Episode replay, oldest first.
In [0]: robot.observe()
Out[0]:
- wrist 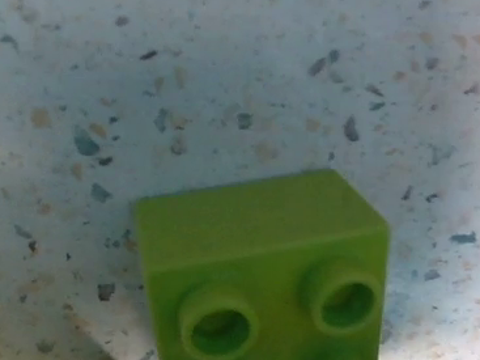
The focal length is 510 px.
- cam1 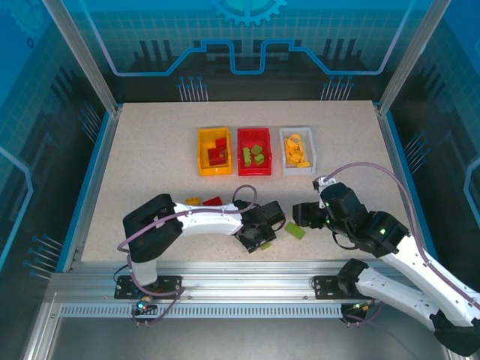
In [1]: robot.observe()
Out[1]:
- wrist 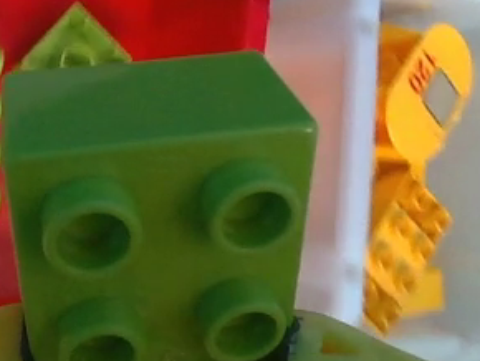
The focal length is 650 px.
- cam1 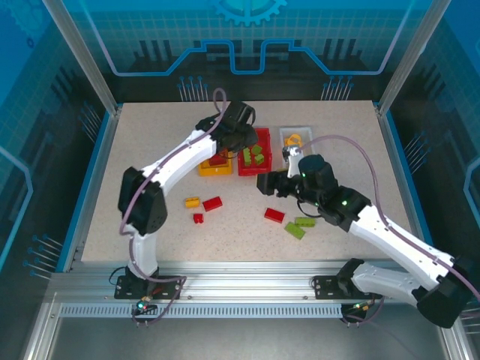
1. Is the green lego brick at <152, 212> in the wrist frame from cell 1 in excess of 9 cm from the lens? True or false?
False.
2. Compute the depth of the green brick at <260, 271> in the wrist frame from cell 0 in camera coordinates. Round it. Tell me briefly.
Approximately 6 cm.
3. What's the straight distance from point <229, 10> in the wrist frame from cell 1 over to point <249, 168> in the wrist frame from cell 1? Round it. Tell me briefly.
About 16 cm.
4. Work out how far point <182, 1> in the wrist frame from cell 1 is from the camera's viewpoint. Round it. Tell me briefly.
Looks like 24 cm.
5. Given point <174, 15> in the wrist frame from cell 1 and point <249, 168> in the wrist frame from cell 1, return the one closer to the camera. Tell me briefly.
point <249, 168> in the wrist frame from cell 1
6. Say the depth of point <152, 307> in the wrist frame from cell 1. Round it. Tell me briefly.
Roughly 7 cm.
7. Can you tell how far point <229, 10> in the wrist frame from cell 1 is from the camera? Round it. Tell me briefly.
Its depth is about 22 cm.
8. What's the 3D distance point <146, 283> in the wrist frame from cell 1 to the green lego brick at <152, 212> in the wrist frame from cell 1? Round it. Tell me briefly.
Just about 1 cm.
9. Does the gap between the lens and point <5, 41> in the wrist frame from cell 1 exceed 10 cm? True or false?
True.
